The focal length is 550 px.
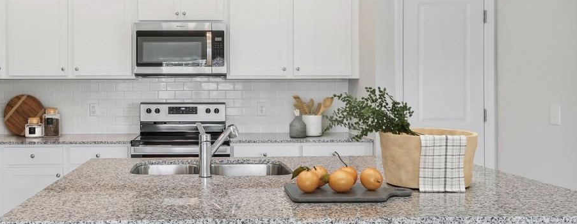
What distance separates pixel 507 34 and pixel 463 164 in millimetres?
2235

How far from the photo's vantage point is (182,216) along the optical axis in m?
1.49

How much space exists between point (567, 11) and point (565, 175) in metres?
0.91

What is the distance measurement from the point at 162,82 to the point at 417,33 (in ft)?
6.46

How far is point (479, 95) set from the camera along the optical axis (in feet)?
13.2

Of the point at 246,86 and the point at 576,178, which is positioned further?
the point at 246,86

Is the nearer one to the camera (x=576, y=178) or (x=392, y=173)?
(x=392, y=173)

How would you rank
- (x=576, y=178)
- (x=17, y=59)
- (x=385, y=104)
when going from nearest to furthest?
(x=385, y=104)
(x=576, y=178)
(x=17, y=59)

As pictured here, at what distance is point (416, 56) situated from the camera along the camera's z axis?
3965mm

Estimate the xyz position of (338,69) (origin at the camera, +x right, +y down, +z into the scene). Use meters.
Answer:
(0.36, -0.33, 4.29)

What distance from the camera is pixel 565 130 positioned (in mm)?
3322

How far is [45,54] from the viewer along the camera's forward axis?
3933 millimetres

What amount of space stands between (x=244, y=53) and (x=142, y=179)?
226 cm

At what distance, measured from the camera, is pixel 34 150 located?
372 cm

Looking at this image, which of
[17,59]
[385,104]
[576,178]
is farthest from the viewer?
[17,59]

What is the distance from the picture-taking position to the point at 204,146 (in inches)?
84.2

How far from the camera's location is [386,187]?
190 cm

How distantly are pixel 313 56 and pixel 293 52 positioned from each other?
15 cm

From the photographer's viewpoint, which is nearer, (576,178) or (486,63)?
(576,178)

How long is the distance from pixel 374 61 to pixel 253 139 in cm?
101

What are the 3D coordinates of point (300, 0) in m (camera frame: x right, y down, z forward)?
(0.08, -0.85, 4.21)

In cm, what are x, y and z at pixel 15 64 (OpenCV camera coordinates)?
(-205, -35, 389)

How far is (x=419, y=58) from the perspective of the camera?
13.0ft
